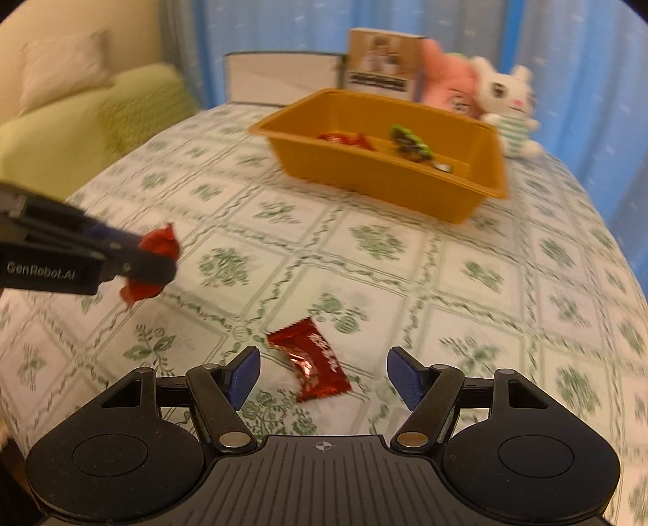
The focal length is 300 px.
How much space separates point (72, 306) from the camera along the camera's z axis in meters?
0.202

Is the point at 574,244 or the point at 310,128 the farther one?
the point at 310,128

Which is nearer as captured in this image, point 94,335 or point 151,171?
point 94,335

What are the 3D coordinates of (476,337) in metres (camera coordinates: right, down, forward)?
(0.111, 0.041, 0.197)

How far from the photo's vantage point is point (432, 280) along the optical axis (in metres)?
0.234

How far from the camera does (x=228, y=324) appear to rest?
0.660ft

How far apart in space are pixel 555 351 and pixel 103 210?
496mm

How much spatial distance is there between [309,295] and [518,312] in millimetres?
173

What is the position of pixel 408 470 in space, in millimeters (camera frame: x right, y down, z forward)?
(16, 36, 48)

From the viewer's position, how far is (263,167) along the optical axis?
0.360 meters

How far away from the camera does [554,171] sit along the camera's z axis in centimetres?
44.4

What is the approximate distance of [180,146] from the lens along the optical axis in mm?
421

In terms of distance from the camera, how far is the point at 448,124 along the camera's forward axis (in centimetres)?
36.2

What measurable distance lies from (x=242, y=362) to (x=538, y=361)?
0.679 feet

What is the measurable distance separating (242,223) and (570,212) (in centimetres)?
45.0

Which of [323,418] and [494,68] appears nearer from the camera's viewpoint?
[323,418]

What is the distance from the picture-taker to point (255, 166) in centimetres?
36.4

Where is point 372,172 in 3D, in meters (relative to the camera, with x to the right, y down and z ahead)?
(0.049, -0.105, 0.280)

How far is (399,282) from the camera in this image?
233 mm

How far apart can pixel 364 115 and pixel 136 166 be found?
0.357 m

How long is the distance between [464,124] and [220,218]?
34.5 cm

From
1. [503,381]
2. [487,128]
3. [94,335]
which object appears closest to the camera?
[503,381]

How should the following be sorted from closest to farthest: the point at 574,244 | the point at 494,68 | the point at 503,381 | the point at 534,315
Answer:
1. the point at 503,381
2. the point at 534,315
3. the point at 574,244
4. the point at 494,68
